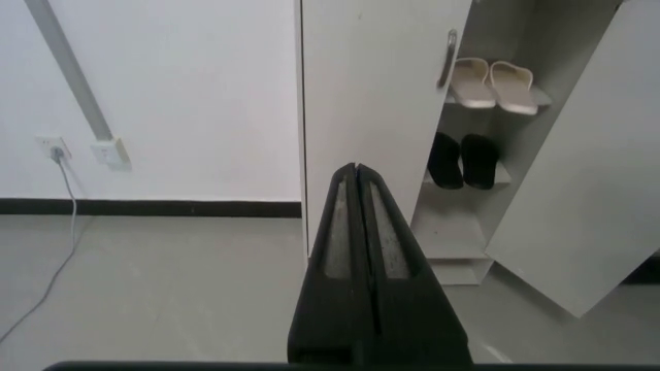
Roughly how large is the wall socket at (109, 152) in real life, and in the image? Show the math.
True size ≈ 7.8 cm
Edges: (105, 141), (115, 165)
Size in the image = √((115 − 105)² + (165 − 141)²) = 26 px
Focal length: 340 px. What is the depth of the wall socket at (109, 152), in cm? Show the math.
Distance = focal length × true size ÷ size in the image = 340 × 7.8 ÷ 26 = 102.0 cm
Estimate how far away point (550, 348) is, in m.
0.883
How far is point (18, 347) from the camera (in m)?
0.841
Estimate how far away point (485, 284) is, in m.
1.015
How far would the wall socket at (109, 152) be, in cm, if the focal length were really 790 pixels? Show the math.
Distance = focal length × true size ÷ size in the image = 790 × 7.8 ÷ 26 = 237.0 cm
